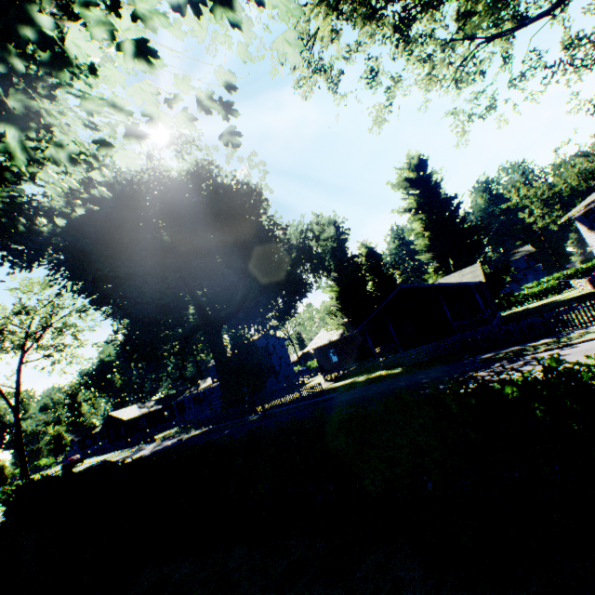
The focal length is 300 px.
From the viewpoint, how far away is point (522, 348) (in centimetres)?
1592

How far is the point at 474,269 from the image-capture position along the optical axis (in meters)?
30.8

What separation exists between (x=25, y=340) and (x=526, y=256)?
93162mm

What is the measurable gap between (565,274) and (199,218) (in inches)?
2412

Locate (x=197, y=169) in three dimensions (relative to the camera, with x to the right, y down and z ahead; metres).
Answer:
(-9.36, -11.97, 27.86)

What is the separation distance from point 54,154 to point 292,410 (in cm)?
2248

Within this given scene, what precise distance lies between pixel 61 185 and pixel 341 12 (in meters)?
9.60

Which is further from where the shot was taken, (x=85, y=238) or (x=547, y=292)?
(x=547, y=292)

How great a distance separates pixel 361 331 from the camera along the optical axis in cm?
3466

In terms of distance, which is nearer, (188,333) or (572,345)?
(572,345)

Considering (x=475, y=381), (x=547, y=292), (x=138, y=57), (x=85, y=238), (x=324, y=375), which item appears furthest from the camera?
(x=547, y=292)

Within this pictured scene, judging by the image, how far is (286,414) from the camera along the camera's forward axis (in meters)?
23.2

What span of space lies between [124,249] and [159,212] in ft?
20.7

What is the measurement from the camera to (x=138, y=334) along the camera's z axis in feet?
120

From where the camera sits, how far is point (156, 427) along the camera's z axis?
5428cm

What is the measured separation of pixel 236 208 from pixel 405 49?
19.6 metres

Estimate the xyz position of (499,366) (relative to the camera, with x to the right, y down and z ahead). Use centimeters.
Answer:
(967, 331, 1423)

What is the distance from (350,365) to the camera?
35.5 meters

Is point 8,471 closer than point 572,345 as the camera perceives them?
No

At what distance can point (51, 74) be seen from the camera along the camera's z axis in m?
7.14

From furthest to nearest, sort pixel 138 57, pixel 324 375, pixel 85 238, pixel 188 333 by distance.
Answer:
pixel 324 375 > pixel 188 333 > pixel 85 238 > pixel 138 57

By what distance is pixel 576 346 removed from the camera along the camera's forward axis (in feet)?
42.9

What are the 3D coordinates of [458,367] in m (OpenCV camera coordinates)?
(9.31, 4.05, 17.17)
